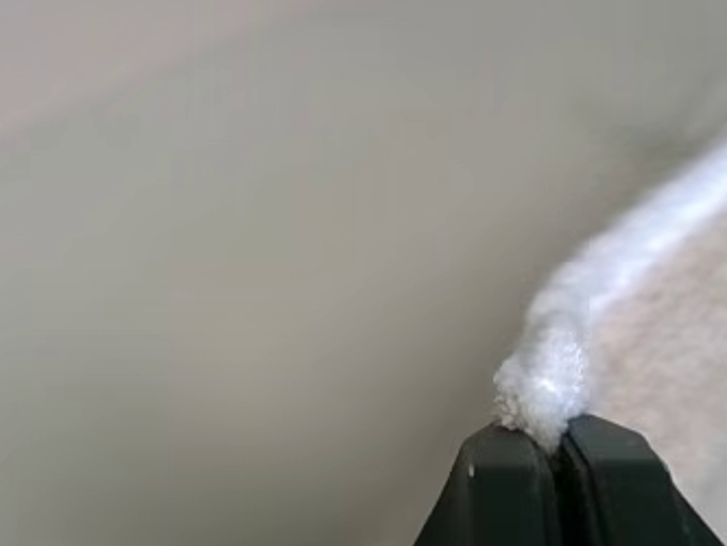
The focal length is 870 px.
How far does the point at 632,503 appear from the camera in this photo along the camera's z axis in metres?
0.069

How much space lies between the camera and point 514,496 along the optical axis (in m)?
0.070

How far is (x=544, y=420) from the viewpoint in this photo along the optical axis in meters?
0.089

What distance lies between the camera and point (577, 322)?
101 millimetres

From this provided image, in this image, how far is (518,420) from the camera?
91mm

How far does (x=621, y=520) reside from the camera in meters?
0.067

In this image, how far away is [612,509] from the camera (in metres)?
0.068
